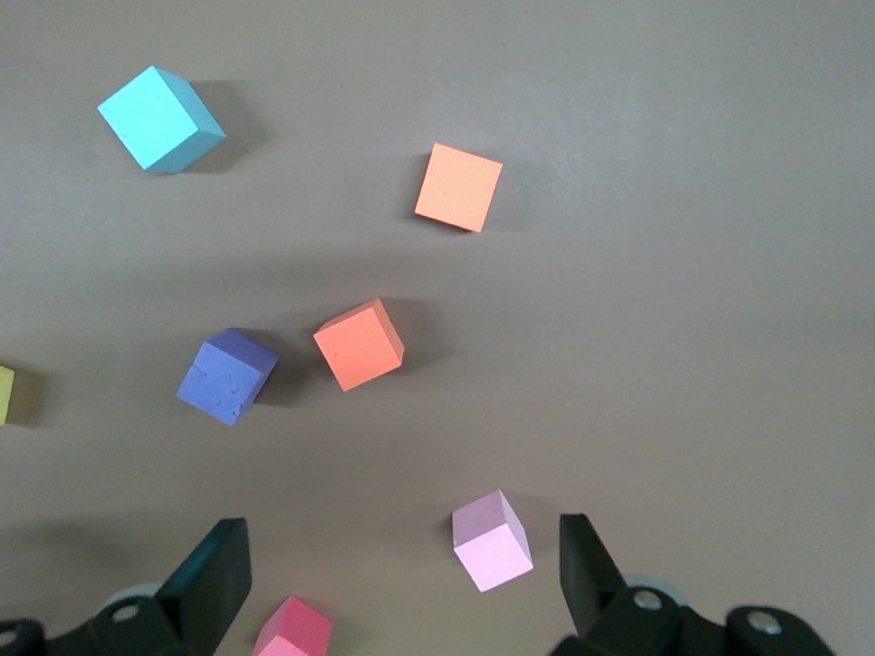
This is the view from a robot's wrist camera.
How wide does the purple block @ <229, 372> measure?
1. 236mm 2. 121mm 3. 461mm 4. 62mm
4. 62mm
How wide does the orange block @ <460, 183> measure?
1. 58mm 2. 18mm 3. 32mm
1. 58mm
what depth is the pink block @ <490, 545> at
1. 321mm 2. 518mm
2. 518mm
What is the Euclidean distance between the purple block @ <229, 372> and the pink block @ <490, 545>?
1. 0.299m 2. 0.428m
1. 0.299m
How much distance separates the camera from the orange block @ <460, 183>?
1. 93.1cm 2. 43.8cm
2. 43.8cm
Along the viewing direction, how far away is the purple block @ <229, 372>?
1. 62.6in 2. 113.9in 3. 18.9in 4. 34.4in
3. 18.9in
